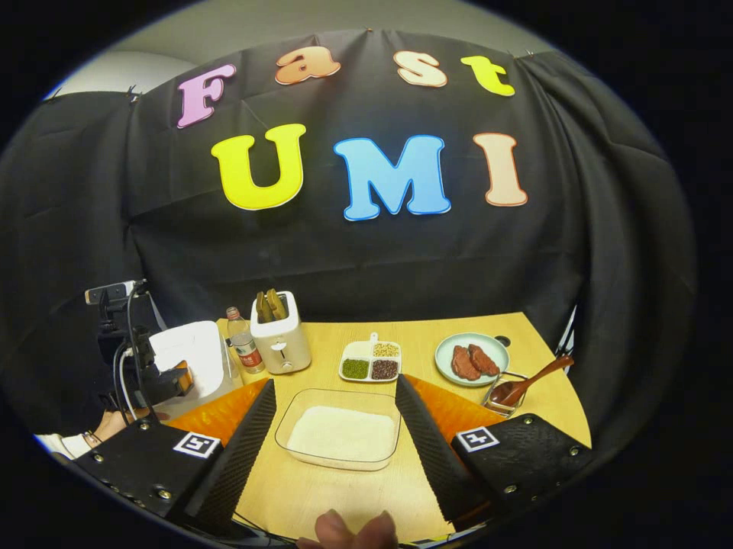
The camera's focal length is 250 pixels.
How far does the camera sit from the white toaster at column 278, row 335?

Maybe 51.5 centimeters.

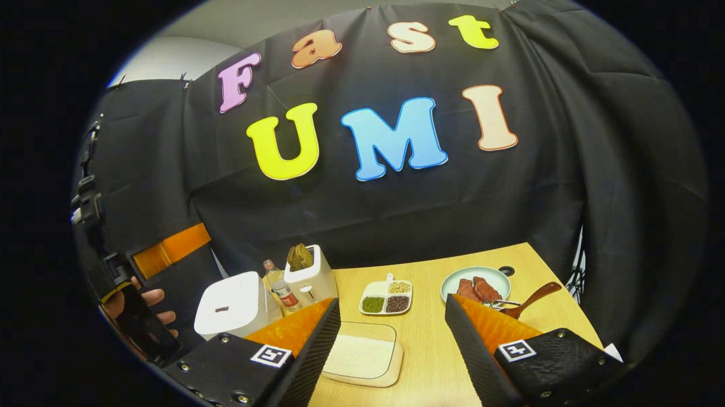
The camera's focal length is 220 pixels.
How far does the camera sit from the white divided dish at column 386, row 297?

Maybe 58.6 centimeters.

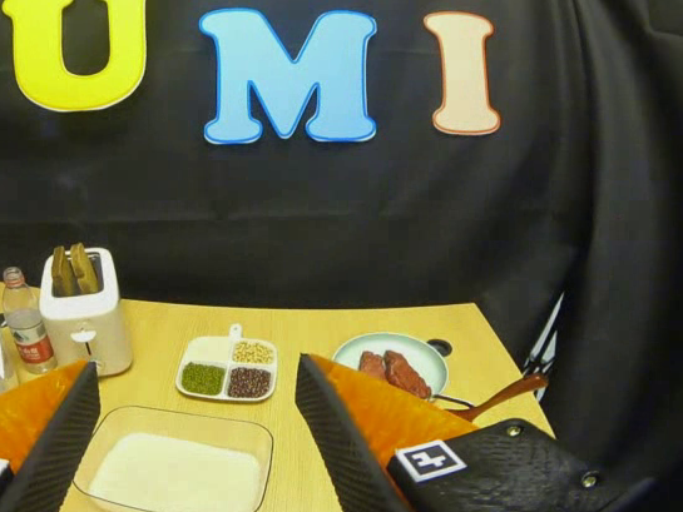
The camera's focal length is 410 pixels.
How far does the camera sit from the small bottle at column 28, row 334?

Maybe 45.9 centimeters.

